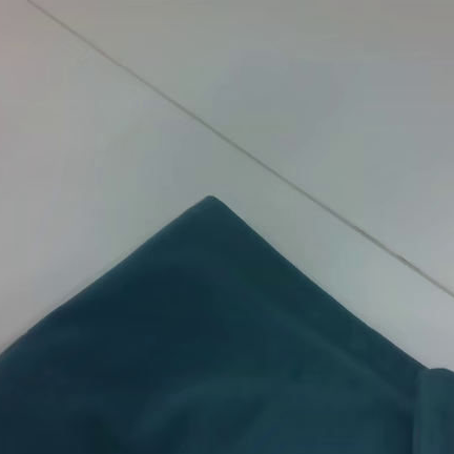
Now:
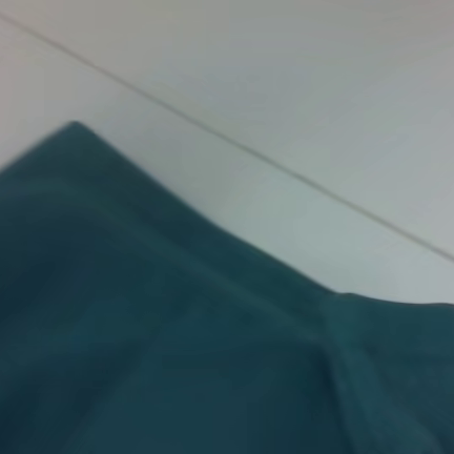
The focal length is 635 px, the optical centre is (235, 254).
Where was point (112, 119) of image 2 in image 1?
[244, 191]
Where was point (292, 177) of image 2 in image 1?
[397, 257]
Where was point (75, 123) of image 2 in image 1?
[211, 198]
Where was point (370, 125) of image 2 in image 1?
out of view
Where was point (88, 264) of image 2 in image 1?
[222, 323]
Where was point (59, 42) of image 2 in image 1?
[201, 116]
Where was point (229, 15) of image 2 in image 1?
[349, 95]
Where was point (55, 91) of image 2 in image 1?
[197, 163]
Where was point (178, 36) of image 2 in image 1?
[302, 114]
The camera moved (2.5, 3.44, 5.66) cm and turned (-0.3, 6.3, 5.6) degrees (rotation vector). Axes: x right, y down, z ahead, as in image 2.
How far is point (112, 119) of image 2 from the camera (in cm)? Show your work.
Same point in image 1: (244, 191)
Lens distortion: small
With the camera's turn undone = (244, 191) rotated by (0.3, -6.3, -5.6) degrees = (168, 190)
Parallax in y = 190 − 119 = 71 px
Pixels from centre = 190 − 254 = -64 px
Depth = (focal length × move down − pixels from centre × move ahead) ÷ parallax = (635 × 3.44 − (-64) × 5.66) ÷ 71 = (2184.4 − (-362.24)) ÷ 71 = 2546.64 ÷ 71 = 35.9 cm
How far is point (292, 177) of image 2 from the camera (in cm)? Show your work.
Same point in image 1: (397, 257)
Lens distortion: small
With the camera's turn undone = (397, 257) rotated by (0.3, -6.3, -5.6) degrees = (324, 242)
Parallax in y = 242 − 177 = 65 px
Pixels from centre = 242 − 254 = -12 px
Depth = (focal length × move down − pixels from centre × move ahead) ÷ parallax = (635 × 3.44 − (-12) × 5.66) ÷ 65 = (2184.4 − (-67.92)) ÷ 65 = 2252.32 ÷ 65 = 34.7 cm
